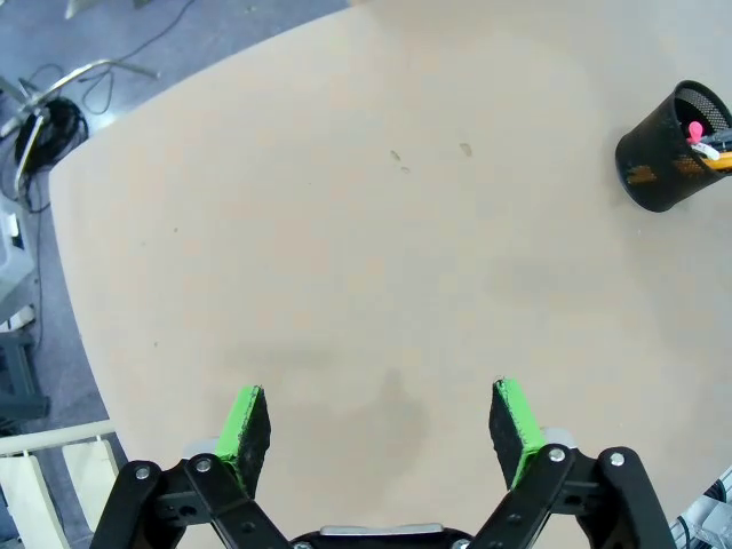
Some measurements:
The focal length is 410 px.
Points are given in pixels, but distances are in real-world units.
- point-to-point distance the spot at pixel (455,223)–the spot at pixel (37,185): 172.3 centimeters
- the pen holder at (675,146) camera distance: 23.9 centimeters
- the spot at pixel (479,80) depth from viewpoint: 32.8 centimeters
- the spot at pixel (387,154) distance from viewpoint: 32.0 centimeters
- lens-to-spot at pixel (37,185) distance: 126.6 centimeters
